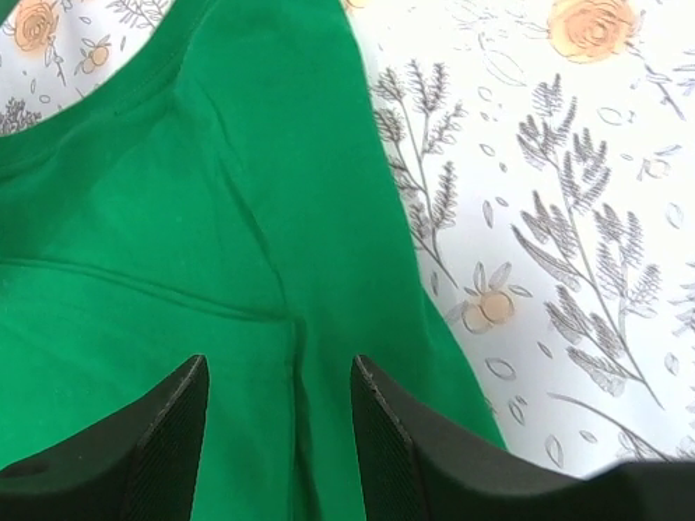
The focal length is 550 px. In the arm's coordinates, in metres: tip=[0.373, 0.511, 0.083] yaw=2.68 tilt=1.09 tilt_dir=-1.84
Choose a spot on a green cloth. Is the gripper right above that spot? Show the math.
Green cloth: pixel (185, 207)
Spot straight below the gripper: (334, 375)
Gap right in the image ≈ -0.065 m
Gap up in the image ≈ 0.072 m
Image right, in the arm's axes = (cos(yaw), sin(yaw)) = (cos(2.68), sin(2.68)) = (-0.895, 0.445)
Image up, in the arm's axes = (-sin(yaw), cos(yaw)) = (-0.445, -0.895)
Move = gap right * image right + gap up * image up = -0.065 * (-0.895, 0.445) + 0.072 * (-0.445, -0.895) = (0.026, -0.093) m
New position = tip + move = (0.373, 0.511) + (0.026, -0.093) = (0.399, 0.418) m
Length of the move = sqrt(0.026^2 + (-0.093)^2) = 0.097 m
Lined up (within 0.02 m)? 0.097 >= 0.02, so no
